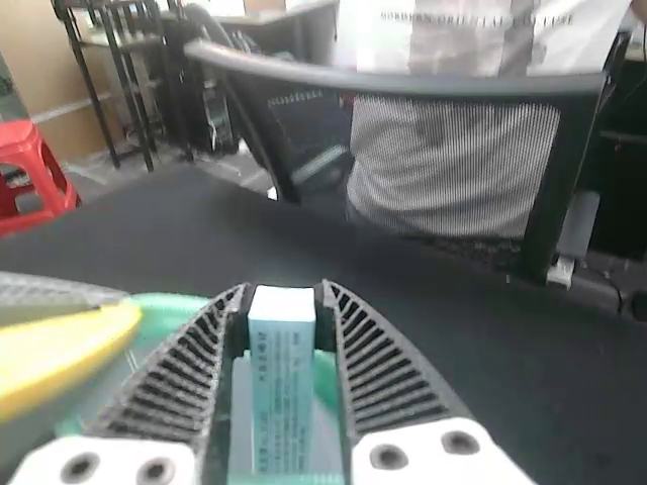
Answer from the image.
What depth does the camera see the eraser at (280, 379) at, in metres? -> 0.134
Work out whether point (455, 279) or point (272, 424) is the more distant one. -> point (455, 279)
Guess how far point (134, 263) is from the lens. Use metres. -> 0.499
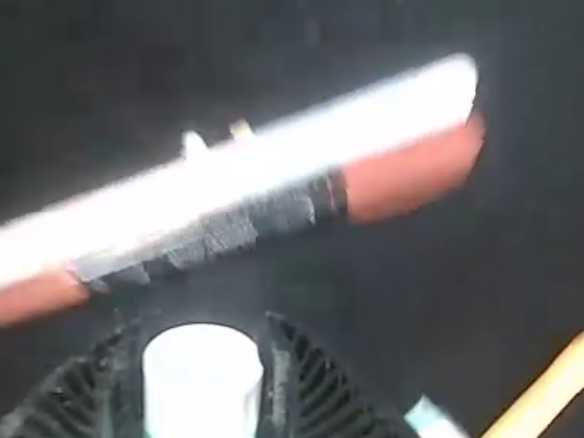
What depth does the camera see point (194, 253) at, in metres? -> 0.185
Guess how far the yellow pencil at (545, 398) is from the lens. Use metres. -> 0.201
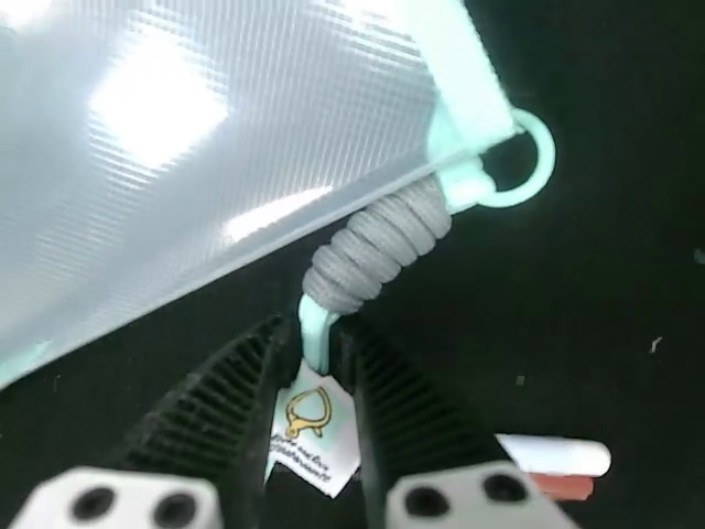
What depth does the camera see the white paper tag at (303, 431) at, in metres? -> 0.130
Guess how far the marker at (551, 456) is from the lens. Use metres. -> 0.173
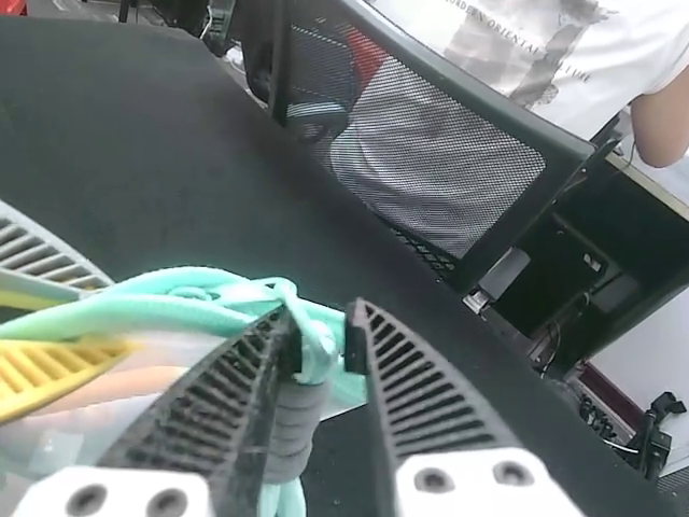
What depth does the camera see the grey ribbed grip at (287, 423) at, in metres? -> 0.138
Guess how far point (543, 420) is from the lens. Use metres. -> 0.461
